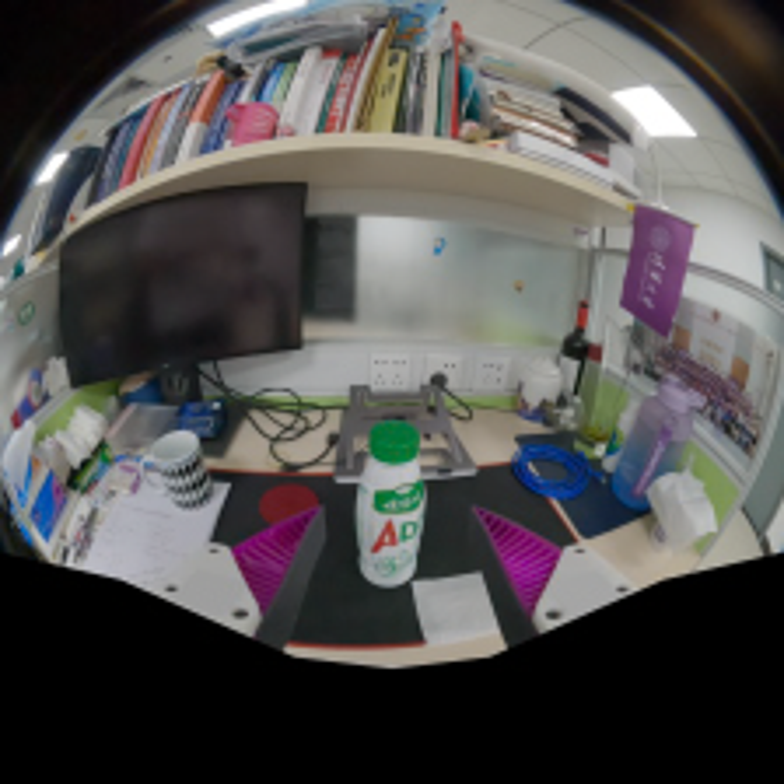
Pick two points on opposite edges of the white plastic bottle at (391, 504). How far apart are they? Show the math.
Real size: about 5.5 cm
Edges: (358, 504), (425, 504)
Size in pixels = 425 - 358 = 67 px
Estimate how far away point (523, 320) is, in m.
0.670
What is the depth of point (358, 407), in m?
0.573
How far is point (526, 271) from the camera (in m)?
0.620
